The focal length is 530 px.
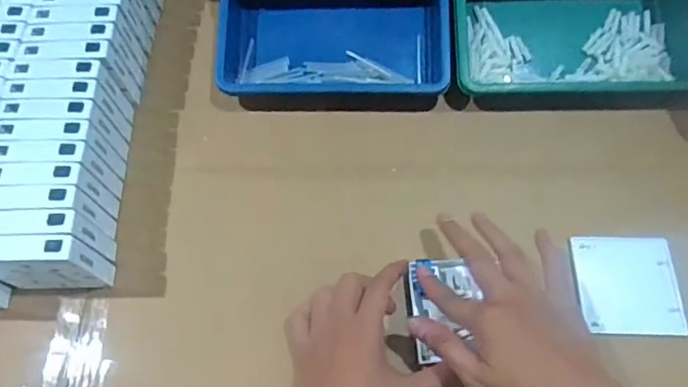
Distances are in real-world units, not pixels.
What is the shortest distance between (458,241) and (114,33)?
375mm

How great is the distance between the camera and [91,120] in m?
0.46

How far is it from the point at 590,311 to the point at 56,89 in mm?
509

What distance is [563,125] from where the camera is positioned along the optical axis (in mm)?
524

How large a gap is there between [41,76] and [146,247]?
0.599ft

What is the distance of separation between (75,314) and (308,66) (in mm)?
332

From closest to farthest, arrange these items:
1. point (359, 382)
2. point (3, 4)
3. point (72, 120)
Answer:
point (359, 382) < point (72, 120) < point (3, 4)

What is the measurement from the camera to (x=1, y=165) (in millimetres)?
447

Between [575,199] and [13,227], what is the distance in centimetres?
49.7

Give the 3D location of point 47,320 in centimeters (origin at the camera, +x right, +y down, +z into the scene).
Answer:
(-26.8, 11.4, 47.9)

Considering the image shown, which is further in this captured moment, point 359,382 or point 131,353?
point 131,353

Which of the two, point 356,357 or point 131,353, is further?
point 131,353

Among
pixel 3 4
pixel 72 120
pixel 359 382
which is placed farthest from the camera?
pixel 3 4

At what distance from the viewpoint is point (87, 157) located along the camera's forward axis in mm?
456

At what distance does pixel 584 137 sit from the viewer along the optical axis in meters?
0.53

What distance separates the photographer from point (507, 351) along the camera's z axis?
0.37 meters

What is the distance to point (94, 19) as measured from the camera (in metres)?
0.50

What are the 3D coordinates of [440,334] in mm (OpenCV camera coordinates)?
(73, 107, 404)

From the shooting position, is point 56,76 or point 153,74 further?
point 153,74

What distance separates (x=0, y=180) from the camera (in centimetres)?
44.2

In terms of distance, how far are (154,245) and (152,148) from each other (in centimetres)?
10.4

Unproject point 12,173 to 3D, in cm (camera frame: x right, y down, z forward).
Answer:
(-27.9, -1.7, 44.3)

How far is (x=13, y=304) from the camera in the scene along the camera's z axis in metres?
0.48
